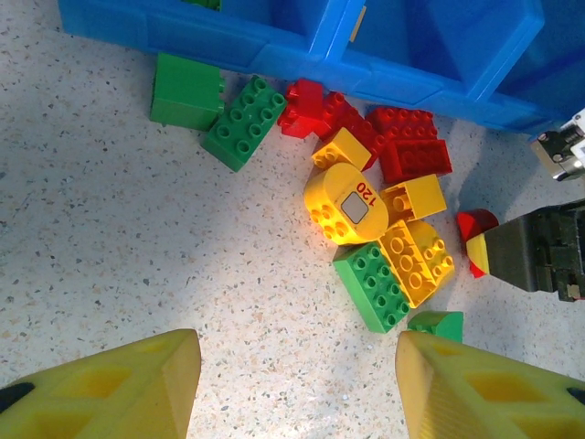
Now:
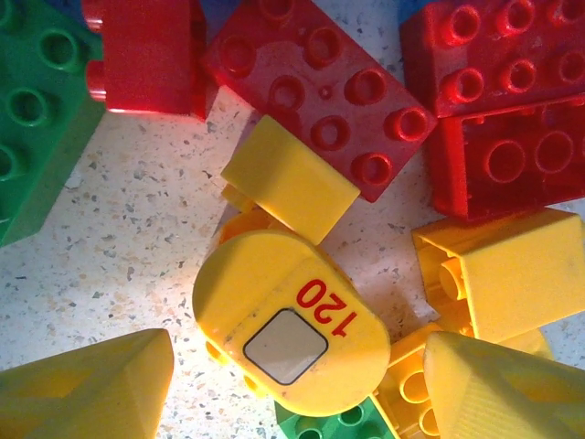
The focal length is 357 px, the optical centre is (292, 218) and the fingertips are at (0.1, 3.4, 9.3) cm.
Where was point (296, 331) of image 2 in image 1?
[357, 201]
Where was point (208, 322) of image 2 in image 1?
[329, 193]
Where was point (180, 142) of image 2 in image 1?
[294, 144]
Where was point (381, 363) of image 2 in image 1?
[386, 219]
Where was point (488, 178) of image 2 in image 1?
[404, 163]
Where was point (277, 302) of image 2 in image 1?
[350, 189]
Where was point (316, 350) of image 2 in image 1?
[365, 210]
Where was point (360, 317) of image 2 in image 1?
[377, 199]
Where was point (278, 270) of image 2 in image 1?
[350, 177]
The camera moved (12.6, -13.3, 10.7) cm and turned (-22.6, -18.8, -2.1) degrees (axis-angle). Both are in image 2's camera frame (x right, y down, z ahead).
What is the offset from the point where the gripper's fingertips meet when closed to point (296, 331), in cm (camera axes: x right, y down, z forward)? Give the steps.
In image 1: (357, 201)
Lens distortion: small
With the camera's turn undone = (357, 201) rotated by (22.6, 18.8, 2.1) degrees = (512, 40)
Shift in y = 40 - 331 = -291 px
Pixels from centre = 40 - 218 = -178 px
Depth = (focal length * move down - pixels from centre * move ahead) / shift = (357 * (-13.3) - (-178) * 10.7) / (-291) = (-4748.1 - (-1904.6)) / (-291) = -2843.5 / (-291) = 9.8 cm
Right of the camera = (x - centre x) * depth / focal length = (296 - 292) * 9.8 / 357 = 0.1 cm
Down from the camera = (y - centre y) * depth / focal length = (331 - 218) * 9.8 / 357 = 3.1 cm
Offset = (right, down, depth) - fingertips = (0.1, 3.1, 9.8) - (0.1, 3.4, 9.3) = (0.0, -0.3, 0.5) cm
Would closing now pinch that exact spot? maybe
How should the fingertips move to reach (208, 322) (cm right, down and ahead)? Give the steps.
In image 1: (329, 193)
Lens distortion: small
With the camera's turn undone = (329, 193) rotated by (22.6, 18.8, 2.1) degrees = (475, 31)
Shift in y = 31 - 322 = -291 px
Pixels from centre = 31 - 218 = -187 px
Depth = (focal length * move down - pixels from centre * move ahead) / shift = (357 * (-13.3) - (-187) * 10.7) / (-291) = (-4748.1 - (-2000.9)) / (-291) = -2747.2 / (-291) = 9.4 cm
Right of the camera = (x - centre x) * depth / focal length = (208 - 292) * 9.4 / 357 = -2.2 cm
Down from the camera = (y - centre y) * depth / focal length = (322 - 218) * 9.4 / 357 = 2.7 cm
Offset = (right, down, depth) - fingertips = (-2.2, 2.7, 9.4) - (0.1, 3.4, 9.3) = (-2.3, -0.7, 0.1) cm
Would closing now pinch that exact spot? maybe
